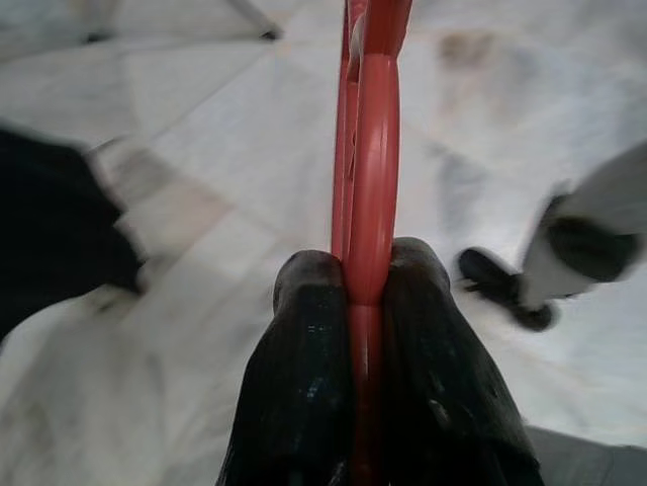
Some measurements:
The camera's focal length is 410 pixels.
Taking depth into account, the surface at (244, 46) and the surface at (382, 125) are 36 inches apart.
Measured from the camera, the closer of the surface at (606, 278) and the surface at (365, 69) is the surface at (365, 69).
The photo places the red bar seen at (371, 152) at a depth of 3 inches.
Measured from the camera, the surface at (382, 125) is 3 inches away.
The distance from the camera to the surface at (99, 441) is 30 inches.
